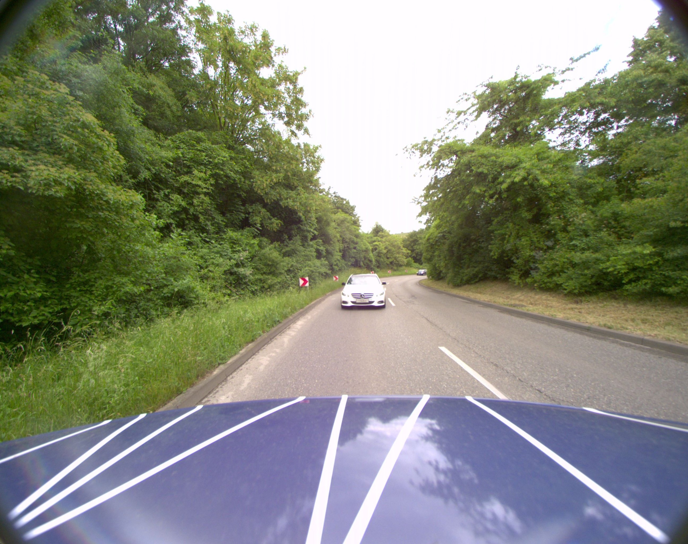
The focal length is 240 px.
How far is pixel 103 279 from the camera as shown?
4511 millimetres

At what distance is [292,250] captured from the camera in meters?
15.1

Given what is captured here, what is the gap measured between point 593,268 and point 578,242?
50.0 inches

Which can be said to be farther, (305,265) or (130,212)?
(305,265)

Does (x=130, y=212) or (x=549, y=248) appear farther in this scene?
(x=549, y=248)

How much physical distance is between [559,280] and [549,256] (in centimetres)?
107

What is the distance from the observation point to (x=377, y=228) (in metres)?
62.5

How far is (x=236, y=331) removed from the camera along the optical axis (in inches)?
197

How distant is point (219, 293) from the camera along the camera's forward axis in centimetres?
875

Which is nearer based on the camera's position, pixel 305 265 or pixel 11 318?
pixel 11 318

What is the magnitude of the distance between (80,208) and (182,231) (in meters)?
5.44

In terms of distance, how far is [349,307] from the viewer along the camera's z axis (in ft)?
32.6

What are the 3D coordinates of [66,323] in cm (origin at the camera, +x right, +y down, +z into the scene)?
(-434, 76, 376)

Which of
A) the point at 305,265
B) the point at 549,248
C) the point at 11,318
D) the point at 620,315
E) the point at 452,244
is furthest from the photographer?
the point at 452,244

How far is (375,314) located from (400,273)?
47.6 m

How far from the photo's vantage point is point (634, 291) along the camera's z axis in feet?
20.6

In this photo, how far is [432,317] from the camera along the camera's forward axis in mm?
8377

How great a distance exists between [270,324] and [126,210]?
3694 mm

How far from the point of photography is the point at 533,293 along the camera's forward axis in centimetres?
1034

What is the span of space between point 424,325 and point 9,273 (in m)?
8.05

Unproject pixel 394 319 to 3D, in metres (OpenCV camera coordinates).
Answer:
(1.70, 1.54, 8.31)

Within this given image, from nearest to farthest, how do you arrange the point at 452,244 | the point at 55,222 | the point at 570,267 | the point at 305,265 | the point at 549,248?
the point at 55,222
the point at 570,267
the point at 549,248
the point at 305,265
the point at 452,244

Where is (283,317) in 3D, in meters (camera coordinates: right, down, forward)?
(-1.90, 1.30, 7.40)
